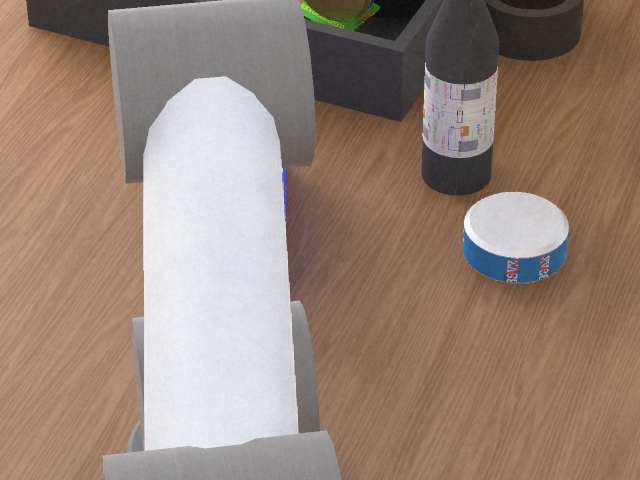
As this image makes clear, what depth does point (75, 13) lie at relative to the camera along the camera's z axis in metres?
2.01

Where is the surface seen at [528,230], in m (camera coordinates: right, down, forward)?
(0.168, -0.008, 1.748)

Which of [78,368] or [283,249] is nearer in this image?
[283,249]

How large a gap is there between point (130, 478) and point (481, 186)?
797mm

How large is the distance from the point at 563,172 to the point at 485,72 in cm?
14.6

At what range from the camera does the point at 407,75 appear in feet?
6.25

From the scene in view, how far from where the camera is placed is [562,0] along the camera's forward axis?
2037 mm

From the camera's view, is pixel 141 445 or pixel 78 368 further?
pixel 78 368

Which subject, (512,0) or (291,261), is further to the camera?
(512,0)

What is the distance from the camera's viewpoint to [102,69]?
198.7cm

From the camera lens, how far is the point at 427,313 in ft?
5.65

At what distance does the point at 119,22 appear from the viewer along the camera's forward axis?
1.34 m

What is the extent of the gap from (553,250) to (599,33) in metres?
0.37

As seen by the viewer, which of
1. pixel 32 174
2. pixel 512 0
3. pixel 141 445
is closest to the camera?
pixel 141 445

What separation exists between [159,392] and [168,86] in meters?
0.23

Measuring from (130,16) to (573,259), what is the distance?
0.56 meters

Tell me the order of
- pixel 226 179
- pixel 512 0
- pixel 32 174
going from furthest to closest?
pixel 512 0 → pixel 32 174 → pixel 226 179

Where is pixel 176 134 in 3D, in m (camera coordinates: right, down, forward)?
(-0.086, -0.063, 1.296)

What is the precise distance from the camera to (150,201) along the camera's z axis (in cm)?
128.1

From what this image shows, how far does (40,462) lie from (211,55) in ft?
1.34

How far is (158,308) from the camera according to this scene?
1.22m

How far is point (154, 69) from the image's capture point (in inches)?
51.90

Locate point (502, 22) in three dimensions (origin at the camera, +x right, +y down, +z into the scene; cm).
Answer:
(16.7, -19.9, 198.1)
